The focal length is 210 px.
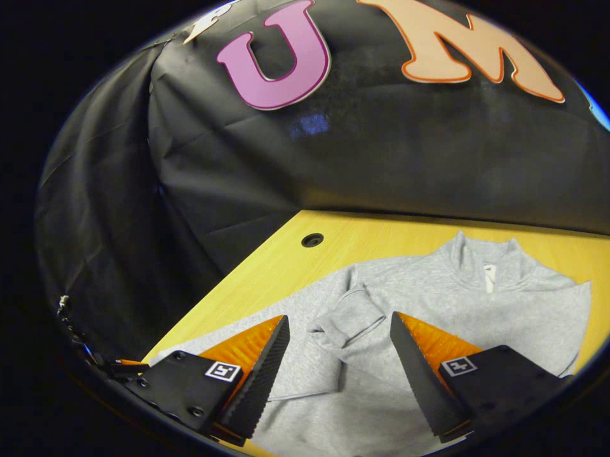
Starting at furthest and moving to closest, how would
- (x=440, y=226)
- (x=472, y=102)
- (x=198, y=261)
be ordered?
(x=198, y=261) → (x=440, y=226) → (x=472, y=102)

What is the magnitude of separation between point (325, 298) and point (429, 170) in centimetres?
32.0

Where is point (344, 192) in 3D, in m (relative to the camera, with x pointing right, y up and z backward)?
(0.086, 0.090, -0.437)

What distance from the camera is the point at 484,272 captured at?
214mm

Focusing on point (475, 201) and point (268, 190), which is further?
point (268, 190)

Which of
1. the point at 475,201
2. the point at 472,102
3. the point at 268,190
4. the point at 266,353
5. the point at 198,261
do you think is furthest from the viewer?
the point at 198,261

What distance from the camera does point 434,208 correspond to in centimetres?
34.9

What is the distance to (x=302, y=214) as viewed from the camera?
1.876ft

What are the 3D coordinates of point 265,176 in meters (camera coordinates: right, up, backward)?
(-0.100, 0.145, -0.489)

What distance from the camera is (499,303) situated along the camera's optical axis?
162 mm

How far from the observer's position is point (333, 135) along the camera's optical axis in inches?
13.65

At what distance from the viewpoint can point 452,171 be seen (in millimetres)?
294

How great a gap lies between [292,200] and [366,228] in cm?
21.0

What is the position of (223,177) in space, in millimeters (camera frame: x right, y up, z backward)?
(-229, 157, -516)

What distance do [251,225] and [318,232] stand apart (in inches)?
9.13

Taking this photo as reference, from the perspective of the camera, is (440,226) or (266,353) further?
(440,226)

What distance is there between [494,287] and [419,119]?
335mm

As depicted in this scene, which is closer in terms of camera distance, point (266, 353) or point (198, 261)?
point (266, 353)

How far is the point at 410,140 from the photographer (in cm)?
30.0

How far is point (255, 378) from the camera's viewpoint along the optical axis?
68 millimetres

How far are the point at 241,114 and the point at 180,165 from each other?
0.889 ft

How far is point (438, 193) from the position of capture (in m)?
0.329

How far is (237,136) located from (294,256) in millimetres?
344
